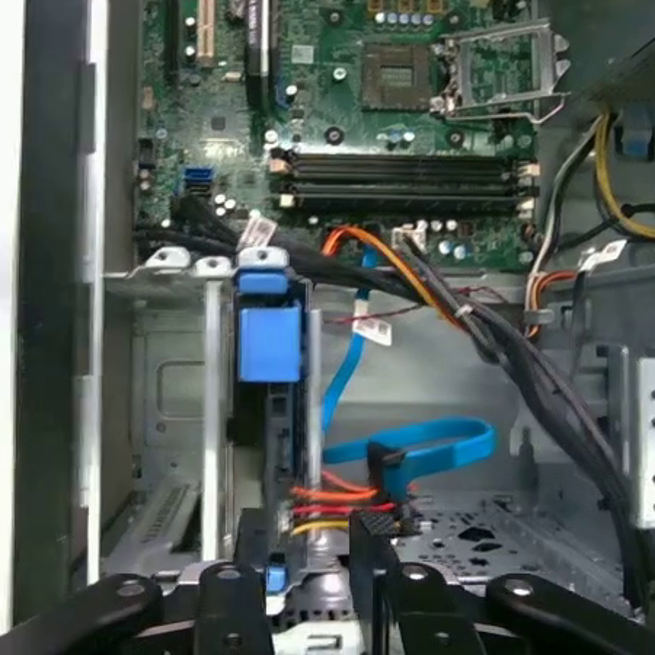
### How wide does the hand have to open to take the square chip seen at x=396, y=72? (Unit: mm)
42 mm

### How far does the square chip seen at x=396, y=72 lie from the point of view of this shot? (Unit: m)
0.356 m

